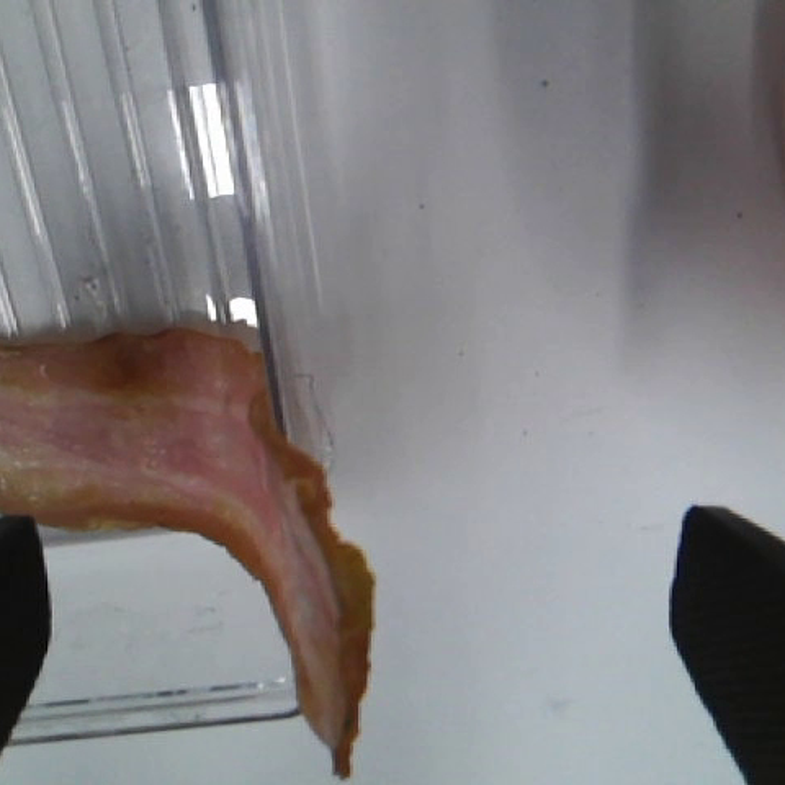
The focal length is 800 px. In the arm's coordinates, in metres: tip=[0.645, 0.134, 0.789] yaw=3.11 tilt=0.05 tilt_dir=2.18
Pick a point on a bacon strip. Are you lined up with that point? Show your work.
Bacon strip: at (152, 432)
Spot straight below the gripper: (359, 568)
Gap right in the image ≈ -0.041 m
Gap up in the image ≈ -0.005 m (measured parallel to the ground, though from here the point appears above the landing spot)
Image right, in the arm's axes = (cos(yaw), sin(yaw)) = (cos(3.11), sin(3.11)) = (-1.000, 0.032)
Image up, in the arm's axes = (-sin(yaw), cos(yaw)) = (-0.032, -1.000)
Move = gap right * image right + gap up * image up = -0.041 * (-1.000, 0.032) + (-0.005) * (-0.032, -1.000) = (0.041, 0.004) m
Target = tip + move = (0.645, 0.134) + (0.041, 0.004) = (0.686, 0.138) m
Distance to move = sqrt(0.041^2 + 0.004^2) = 0.041 m
Lined up (within 0.02 m)? 0.041 >= 0.02, so no
